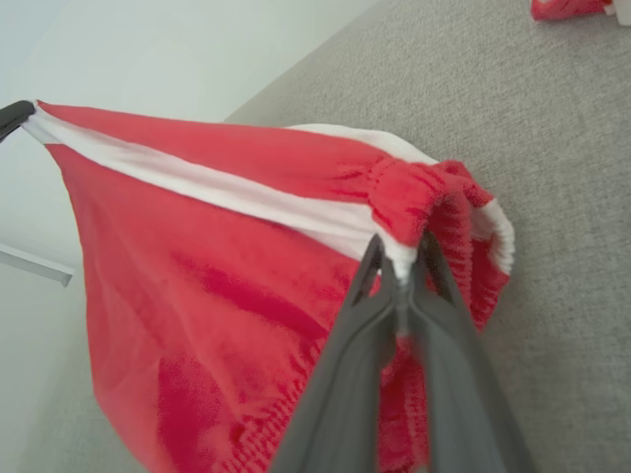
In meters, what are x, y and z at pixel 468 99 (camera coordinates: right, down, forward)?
(0.063, -0.057, 0.166)

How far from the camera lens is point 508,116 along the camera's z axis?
0.146 metres

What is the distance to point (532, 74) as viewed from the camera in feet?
0.477

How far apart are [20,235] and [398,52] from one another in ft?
4.098

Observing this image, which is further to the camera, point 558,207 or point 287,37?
point 287,37

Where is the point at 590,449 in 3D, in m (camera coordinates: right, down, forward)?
(0.065, 0.052, 0.094)

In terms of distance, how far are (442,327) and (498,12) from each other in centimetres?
16.8

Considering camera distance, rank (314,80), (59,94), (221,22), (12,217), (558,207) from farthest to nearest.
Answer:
(12,217) → (59,94) → (221,22) → (314,80) → (558,207)

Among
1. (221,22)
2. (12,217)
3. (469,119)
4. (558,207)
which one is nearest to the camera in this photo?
(558,207)

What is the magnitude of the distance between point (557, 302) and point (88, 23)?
2.039 ft

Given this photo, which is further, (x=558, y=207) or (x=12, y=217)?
(x=12, y=217)

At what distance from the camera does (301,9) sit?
1.556 feet

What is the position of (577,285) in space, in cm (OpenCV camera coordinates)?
(7.2, 1.4, 10.8)

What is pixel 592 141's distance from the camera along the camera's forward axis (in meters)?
0.119

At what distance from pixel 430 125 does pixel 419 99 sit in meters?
0.021

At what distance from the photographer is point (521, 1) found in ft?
0.543

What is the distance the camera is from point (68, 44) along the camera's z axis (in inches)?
22.78

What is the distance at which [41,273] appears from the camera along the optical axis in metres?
1.332

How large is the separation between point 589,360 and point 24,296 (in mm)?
1486

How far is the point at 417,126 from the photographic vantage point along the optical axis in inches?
7.18

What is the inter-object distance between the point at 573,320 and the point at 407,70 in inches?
5.99

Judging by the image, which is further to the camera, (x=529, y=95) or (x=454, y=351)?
(x=529, y=95)

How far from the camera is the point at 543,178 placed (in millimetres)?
126
